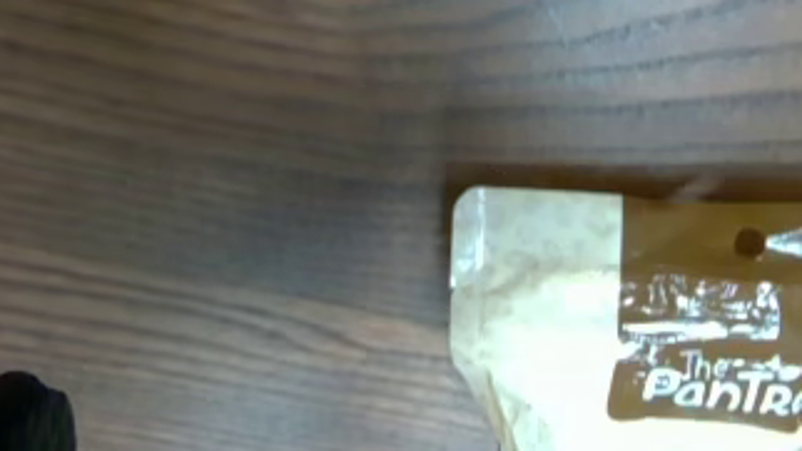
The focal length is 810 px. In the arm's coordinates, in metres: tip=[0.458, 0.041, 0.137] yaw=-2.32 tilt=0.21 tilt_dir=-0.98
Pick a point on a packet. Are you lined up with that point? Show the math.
Packet: pixel (681, 330)
Where the gripper would land: (420, 131)
Error right in the image: about 0.066 m
Error up in the image: about -0.043 m
Image right, in the arm's axes = (cos(yaw), sin(yaw)) = (cos(-2.32), sin(-2.32)) = (-0.681, -0.732)
Image up, in the arm's axes = (-sin(yaw), cos(yaw)) = (0.732, -0.681)
Move = error right * image right + error up * image up = 0.066 * (-0.681, -0.732) + (-0.043) * (0.732, -0.681) = (-0.076, -0.019) m
Target = tip + move = (0.458, 0.041) + (-0.076, -0.019) = (0.382, 0.022) m
Distance to move = sqrt((-0.076)^2 + (-0.019)^2) = 0.078 m
Lined up (within 0.02 m)? 0.078 >= 0.02, so no
